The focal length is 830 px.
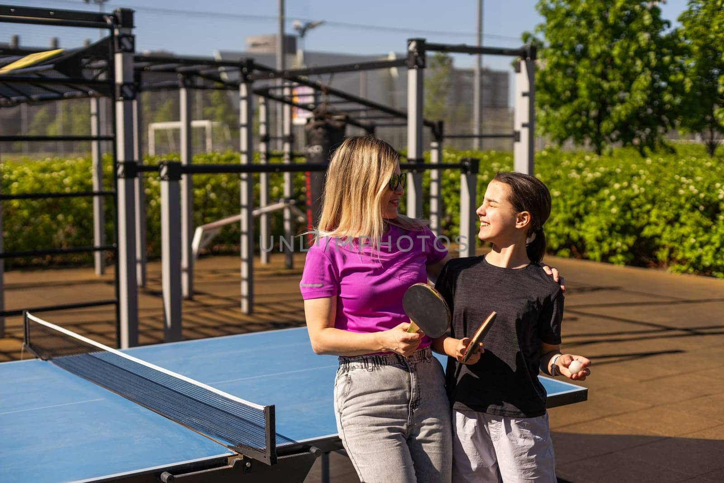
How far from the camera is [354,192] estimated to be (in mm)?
2285

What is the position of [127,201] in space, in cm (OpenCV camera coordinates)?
(-162, -28, 579)

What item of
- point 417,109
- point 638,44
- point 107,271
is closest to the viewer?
point 417,109

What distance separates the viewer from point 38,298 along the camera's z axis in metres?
10.1

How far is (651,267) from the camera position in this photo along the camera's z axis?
476 inches

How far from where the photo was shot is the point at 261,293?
10.3 metres

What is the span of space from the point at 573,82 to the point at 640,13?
1.73 m

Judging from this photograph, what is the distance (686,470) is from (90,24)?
15.3 feet

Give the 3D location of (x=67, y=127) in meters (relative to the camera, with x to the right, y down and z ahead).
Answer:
(-11.18, -4.33, 31.67)

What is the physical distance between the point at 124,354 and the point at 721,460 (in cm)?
325

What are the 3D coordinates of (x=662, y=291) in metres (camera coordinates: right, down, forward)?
(3.64, 0.61, 10.11)

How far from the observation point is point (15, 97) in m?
7.82

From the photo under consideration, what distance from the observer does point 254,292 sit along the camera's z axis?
1031cm

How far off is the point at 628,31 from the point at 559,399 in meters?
14.0

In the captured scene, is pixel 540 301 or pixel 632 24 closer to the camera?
pixel 540 301

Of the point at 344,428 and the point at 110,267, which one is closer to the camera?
the point at 344,428

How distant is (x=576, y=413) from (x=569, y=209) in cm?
765

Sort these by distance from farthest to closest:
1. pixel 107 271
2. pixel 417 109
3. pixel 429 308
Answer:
pixel 107 271, pixel 417 109, pixel 429 308

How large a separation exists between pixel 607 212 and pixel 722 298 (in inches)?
105

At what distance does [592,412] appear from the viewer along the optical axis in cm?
543

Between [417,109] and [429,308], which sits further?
[417,109]

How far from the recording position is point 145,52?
18172mm

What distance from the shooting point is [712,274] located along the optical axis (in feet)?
36.6
